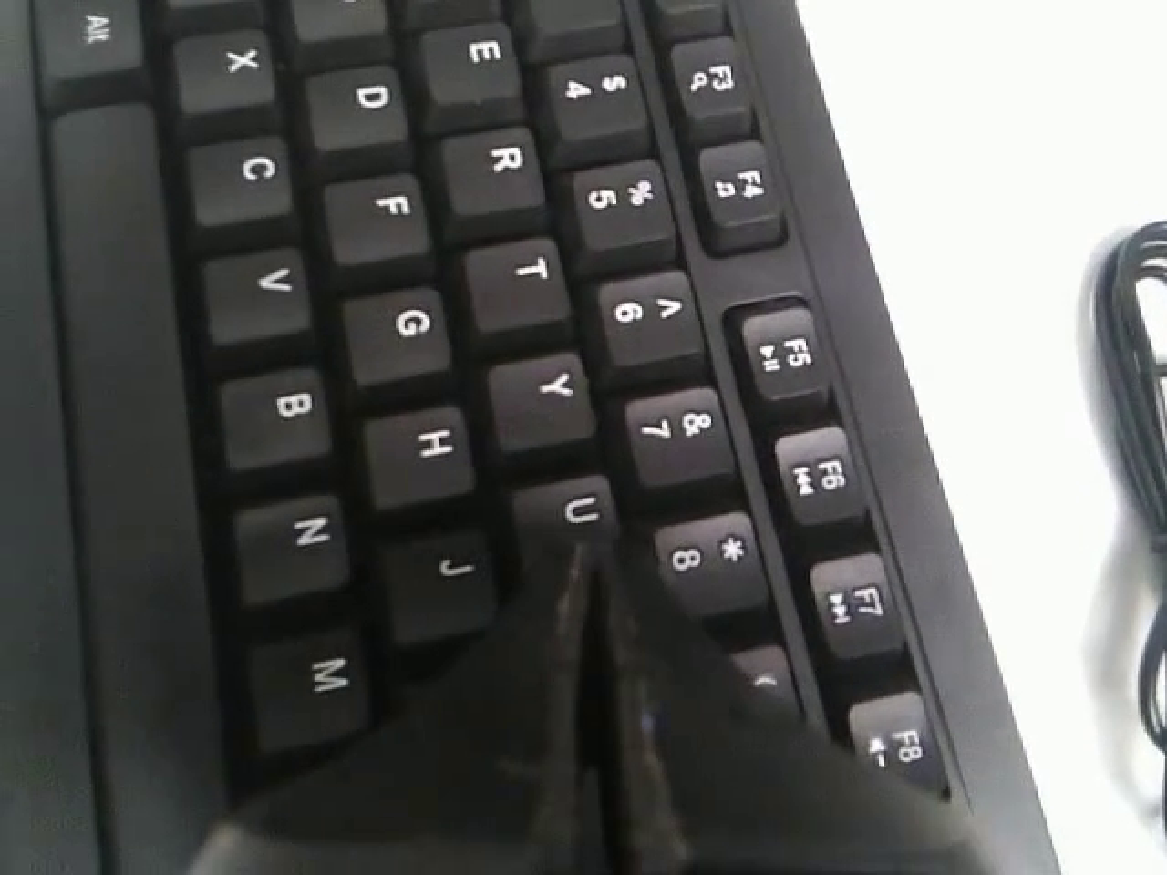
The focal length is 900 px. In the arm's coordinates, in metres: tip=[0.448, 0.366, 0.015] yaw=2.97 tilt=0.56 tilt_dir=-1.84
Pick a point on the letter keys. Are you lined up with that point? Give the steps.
Letter keys: pixel (422, 329)
Going straight down, the gripper lands at: (591, 651)
Gap right in the image: about -0.025 m
Gap up in the image: about 0.045 m
Image right, in the arm's axes = (cos(yaw), sin(yaw)) = (cos(2.97), sin(2.97)) = (-0.985, 0.171)
Image up, in the arm's axes = (-sin(yaw), cos(yaw)) = (-0.171, -0.985)
Move = gap right * image right + gap up * image up = -0.025 * (-0.985, 0.171) + 0.045 * (-0.171, -0.985) = (0.017, -0.049) m
New position = tip + move = (0.448, 0.366) + (0.017, -0.049) = (0.465, 0.317) m
Length of the move = sqrt(0.017^2 + (-0.049)^2) = 0.052 m
Lined up (within 0.02 m)? 0.052 >= 0.02, so no
